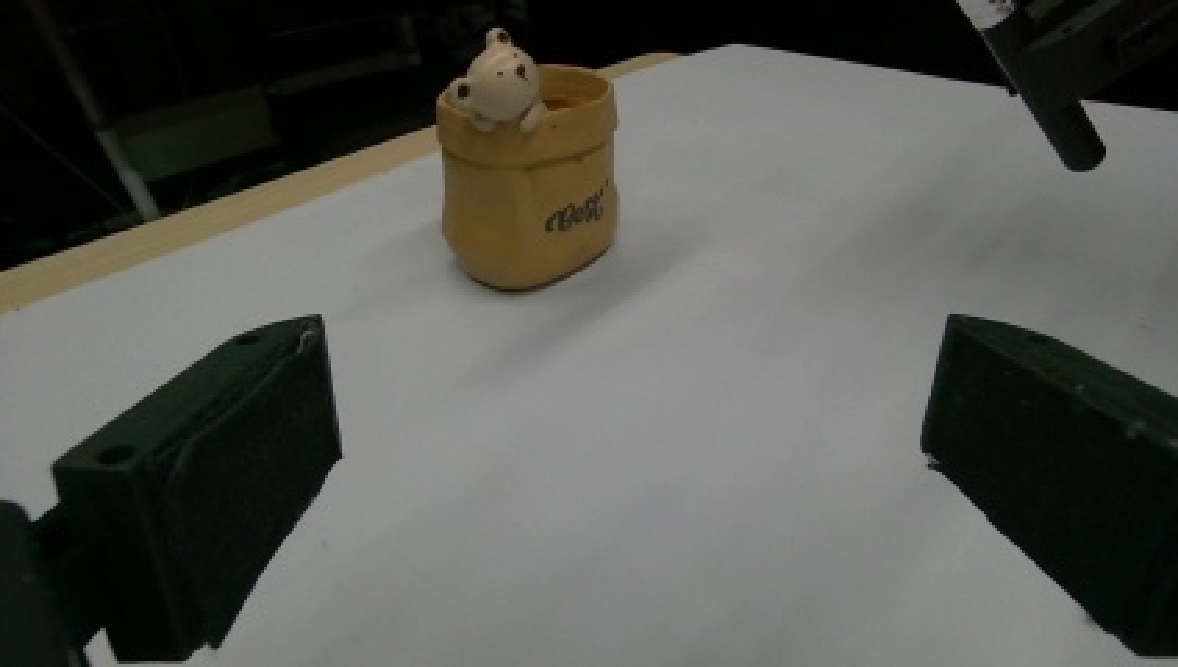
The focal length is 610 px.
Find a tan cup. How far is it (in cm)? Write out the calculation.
Location: (529, 207)
Endpoints: (447, 179), (613, 174)
Size in the image = √((613 − 447)² + (179 − 174)²) = 166 px
Physical size ≈ 7.3 cm
Depth = focal length × physical size / size in the image = 610 × 7.3 / 166 = 26.8 cm
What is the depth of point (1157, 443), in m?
0.06
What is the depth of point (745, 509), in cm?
18.2
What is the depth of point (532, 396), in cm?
22.4
